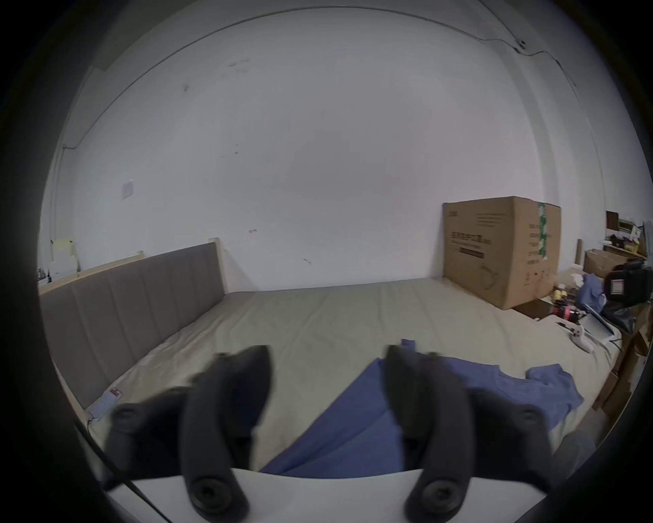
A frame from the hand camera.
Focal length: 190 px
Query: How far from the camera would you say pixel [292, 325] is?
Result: 0.735 m from the camera.
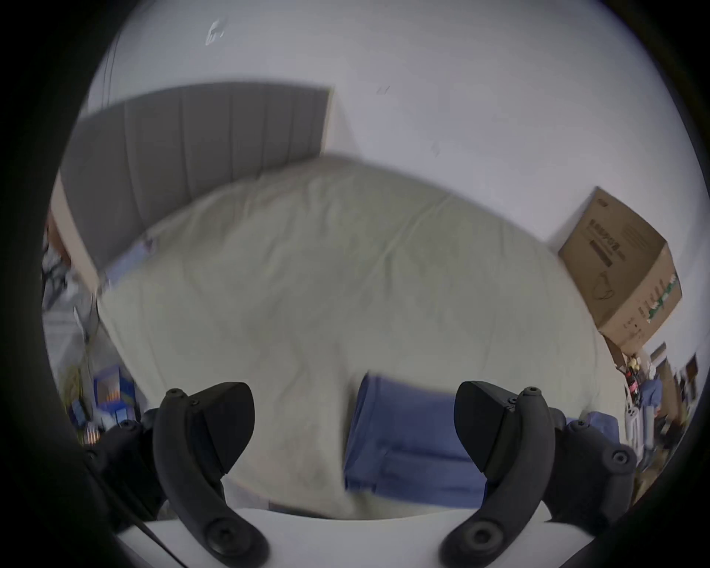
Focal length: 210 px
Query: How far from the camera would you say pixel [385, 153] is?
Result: 0.944 m from the camera.
